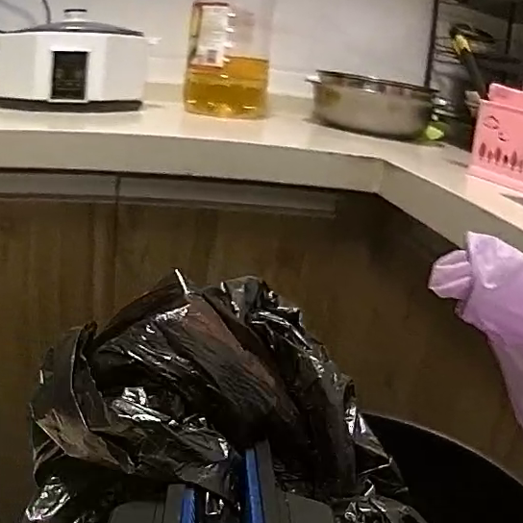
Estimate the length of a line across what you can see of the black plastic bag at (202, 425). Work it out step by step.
Physical span ≈ 7.7 cm
Endpoints: (32, 417), (372, 433)
Span in pixels = √((372 − 32)² + (433 − 417)²) = 340 px
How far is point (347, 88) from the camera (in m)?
1.048
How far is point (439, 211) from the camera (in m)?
0.583
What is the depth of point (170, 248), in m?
0.773
